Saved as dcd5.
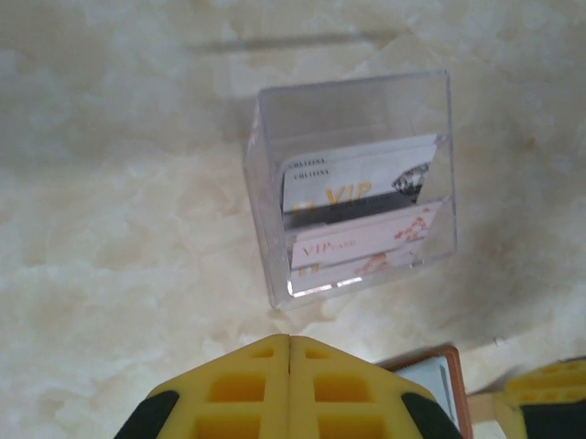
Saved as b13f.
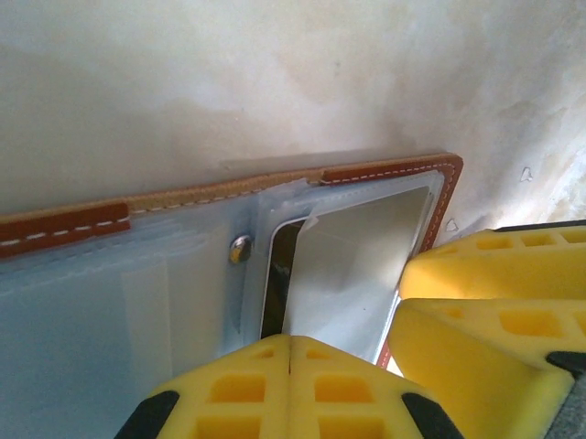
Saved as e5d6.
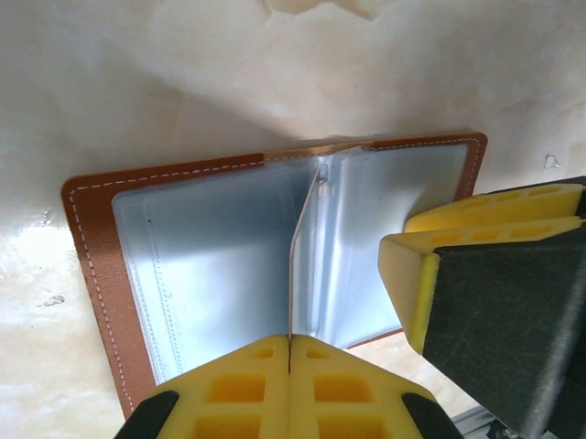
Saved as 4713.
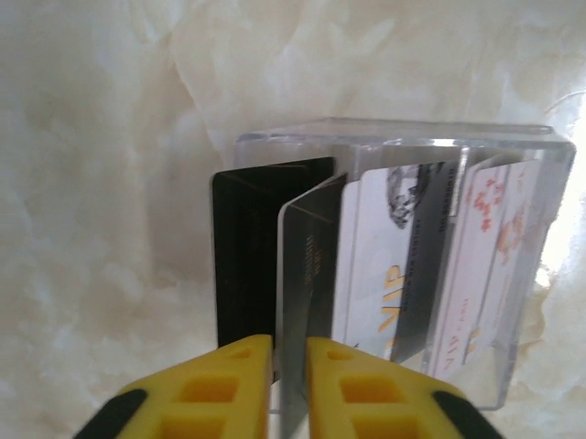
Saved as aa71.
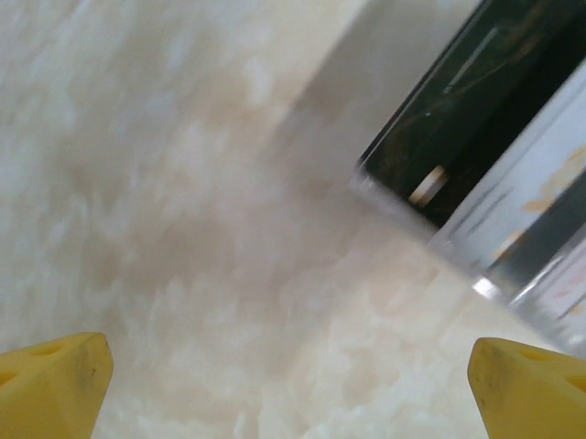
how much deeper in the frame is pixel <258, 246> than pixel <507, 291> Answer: That's about 8.0 cm.
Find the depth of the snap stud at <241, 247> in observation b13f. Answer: It's about 7.4 cm away.
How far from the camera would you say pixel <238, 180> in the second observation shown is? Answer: Its depth is about 7.2 cm.
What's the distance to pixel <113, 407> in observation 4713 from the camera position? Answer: About 5.9 cm from the camera.
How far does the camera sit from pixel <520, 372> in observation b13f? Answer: Roughly 6.2 cm.
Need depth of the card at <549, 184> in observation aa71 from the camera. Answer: Depth: 11.8 cm.
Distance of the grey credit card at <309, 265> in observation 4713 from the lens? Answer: It's roughly 9.5 cm from the lens.
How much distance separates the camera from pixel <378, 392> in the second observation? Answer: That's 6.4 cm.
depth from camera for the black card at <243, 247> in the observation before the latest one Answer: The black card at <243, 247> in the observation before the latest one sits about 10.1 cm away.
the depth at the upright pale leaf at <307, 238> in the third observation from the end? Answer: I'd estimate 14.0 cm.
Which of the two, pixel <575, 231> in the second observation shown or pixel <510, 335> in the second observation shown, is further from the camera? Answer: Looks like pixel <575, 231> in the second observation shown.
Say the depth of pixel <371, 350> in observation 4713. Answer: About 13.5 cm.
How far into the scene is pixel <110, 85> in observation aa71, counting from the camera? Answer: Close to 22.6 cm.
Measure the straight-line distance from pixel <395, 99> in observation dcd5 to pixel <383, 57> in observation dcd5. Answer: They're about 3.0 cm apart.
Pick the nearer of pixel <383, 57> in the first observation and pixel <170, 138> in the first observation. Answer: The nearer one is pixel <170, 138> in the first observation.
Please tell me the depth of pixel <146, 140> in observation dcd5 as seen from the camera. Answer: Its depth is about 20.7 cm.
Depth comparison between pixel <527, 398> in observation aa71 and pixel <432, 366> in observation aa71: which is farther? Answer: I think pixel <432, 366> in observation aa71.
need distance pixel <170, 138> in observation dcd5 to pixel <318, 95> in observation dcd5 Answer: I get 9.7 cm.
